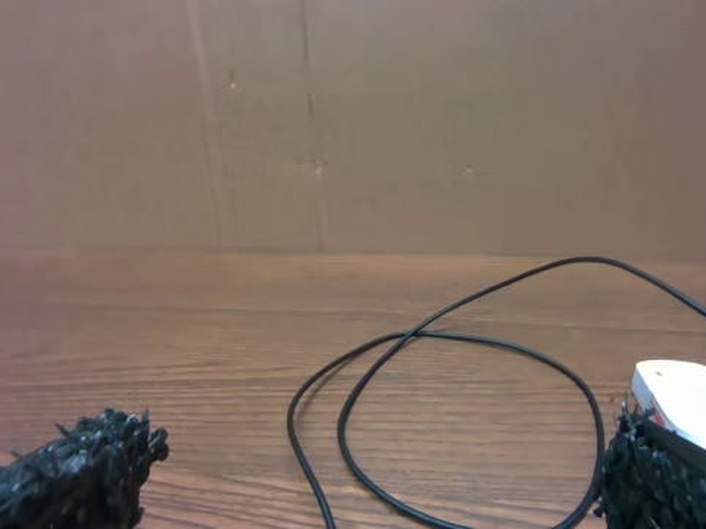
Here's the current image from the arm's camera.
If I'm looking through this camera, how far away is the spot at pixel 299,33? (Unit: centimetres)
56.0 centimetres.
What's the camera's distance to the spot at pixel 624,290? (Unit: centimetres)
51.4 centimetres.
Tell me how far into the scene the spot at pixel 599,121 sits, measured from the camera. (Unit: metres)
0.531 metres.
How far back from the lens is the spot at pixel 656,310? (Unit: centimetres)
47.2 centimetres.
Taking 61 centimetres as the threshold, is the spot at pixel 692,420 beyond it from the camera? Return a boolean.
False
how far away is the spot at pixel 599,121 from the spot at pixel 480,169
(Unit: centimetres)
14.5 centimetres.
